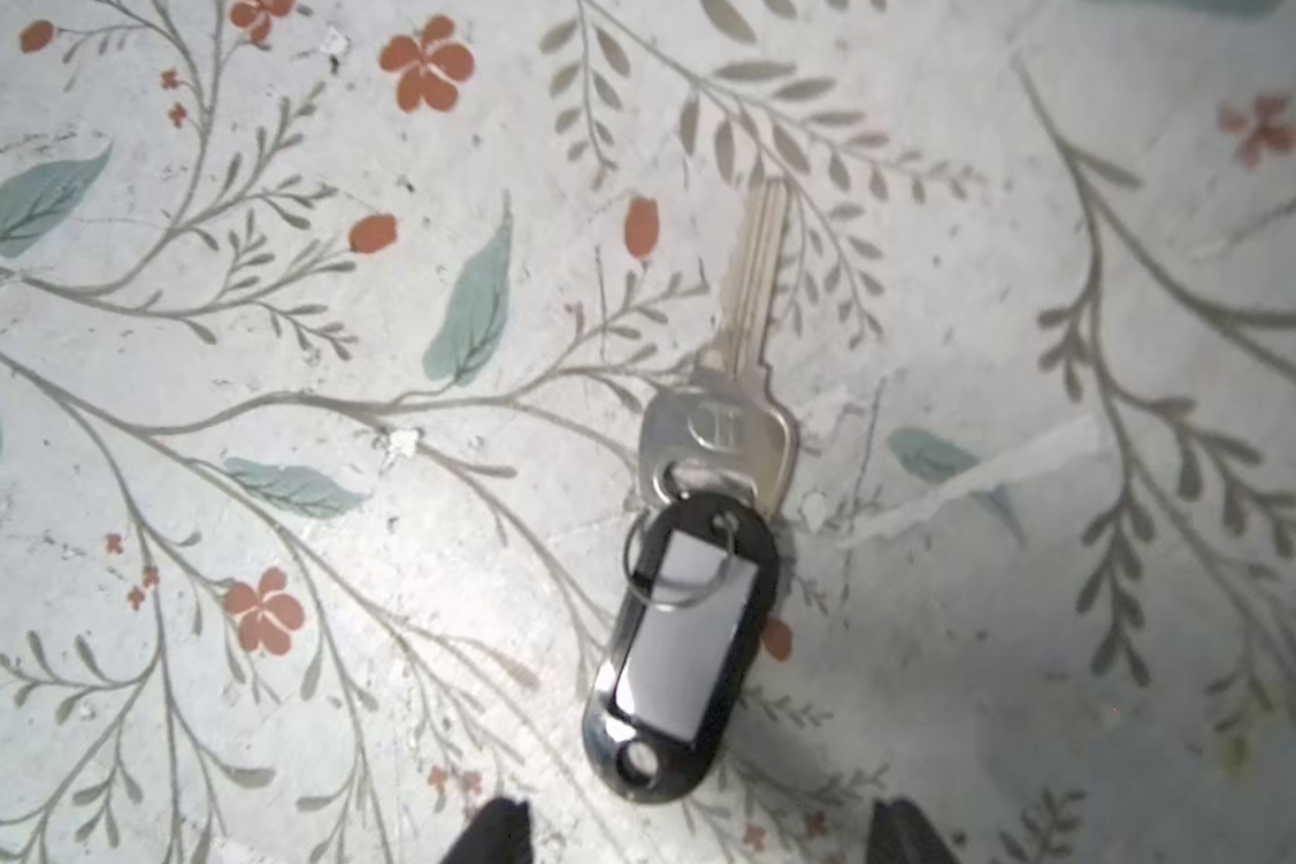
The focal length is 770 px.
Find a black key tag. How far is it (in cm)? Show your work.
Location: (707, 564)
Edge pixels: (627, 798), (731, 499)
Size in the image = √((731 - 627)² + (798 - 499)²) = 317 px
True size ≈ 4.9 cm
Distance from the camera = focal length × true size / size in the image = 770 × 4.9 / 317 = 11.9 cm
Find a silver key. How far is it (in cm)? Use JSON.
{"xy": [714, 425], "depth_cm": 12.5}
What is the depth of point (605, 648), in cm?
12.9
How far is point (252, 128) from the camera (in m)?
0.143
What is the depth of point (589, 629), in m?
0.129
